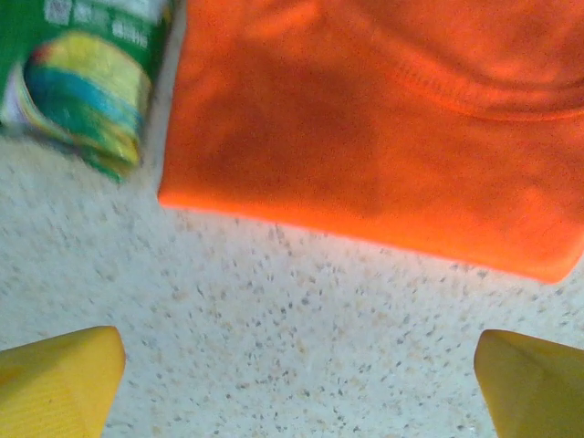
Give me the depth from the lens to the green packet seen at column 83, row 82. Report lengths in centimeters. 17.4 cm
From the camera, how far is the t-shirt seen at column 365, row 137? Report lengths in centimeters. 15.9 cm
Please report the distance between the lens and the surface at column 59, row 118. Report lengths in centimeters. 17.5 cm
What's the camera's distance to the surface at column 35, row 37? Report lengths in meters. 0.174 m
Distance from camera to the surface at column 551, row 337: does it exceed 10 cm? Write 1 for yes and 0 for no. 1
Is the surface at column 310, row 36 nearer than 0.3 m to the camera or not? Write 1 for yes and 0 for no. 1
